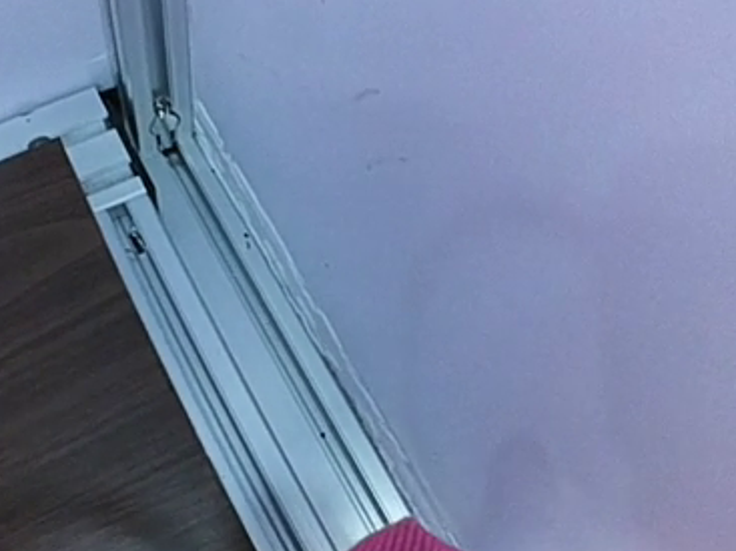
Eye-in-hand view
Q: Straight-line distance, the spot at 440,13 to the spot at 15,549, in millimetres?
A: 198
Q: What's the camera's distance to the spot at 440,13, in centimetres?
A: 13.5
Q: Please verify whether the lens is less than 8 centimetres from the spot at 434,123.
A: no
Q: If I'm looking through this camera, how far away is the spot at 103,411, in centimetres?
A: 21.2
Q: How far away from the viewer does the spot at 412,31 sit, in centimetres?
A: 14.5
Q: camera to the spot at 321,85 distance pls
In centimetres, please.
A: 19.1
